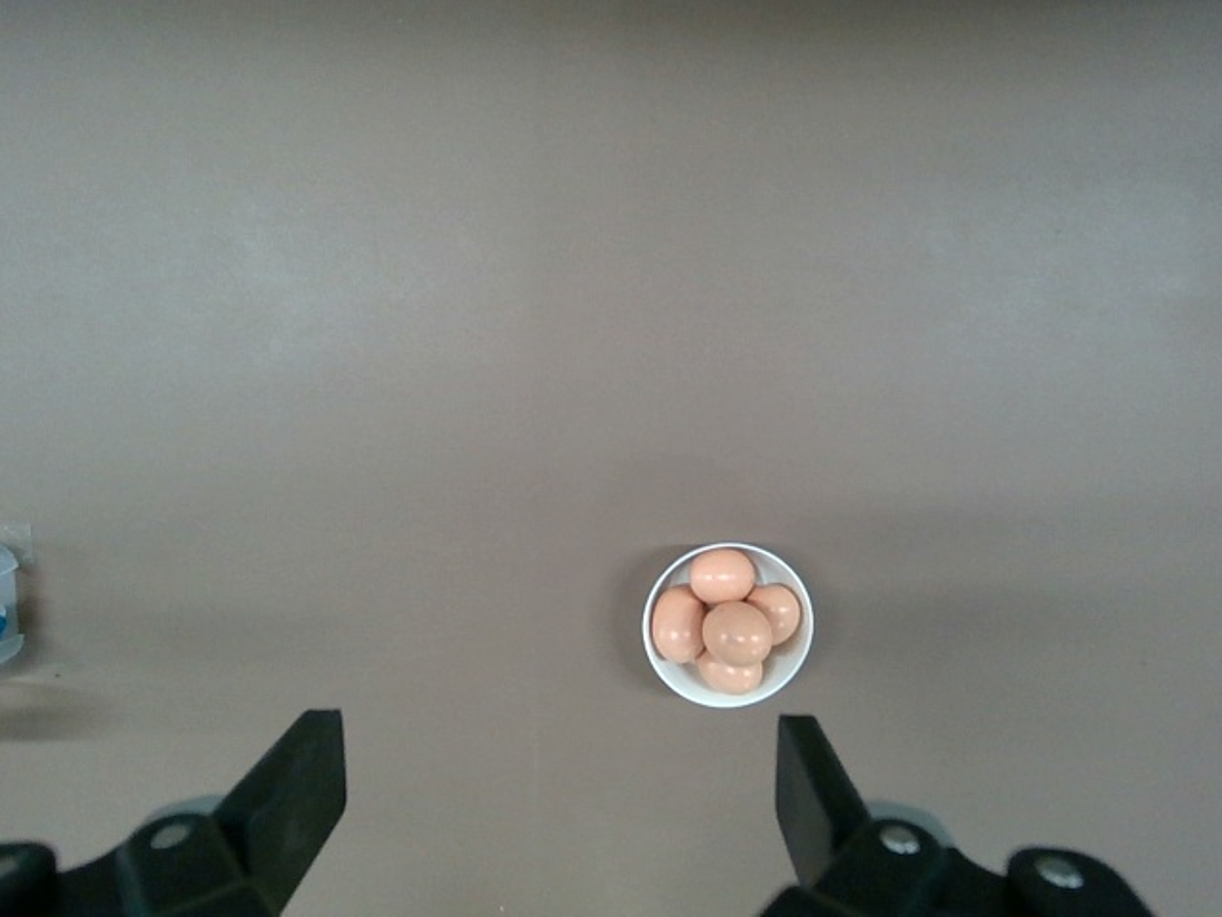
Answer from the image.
To grasp the top egg near (722, 572), the gripper must open about forty-four millimetres.
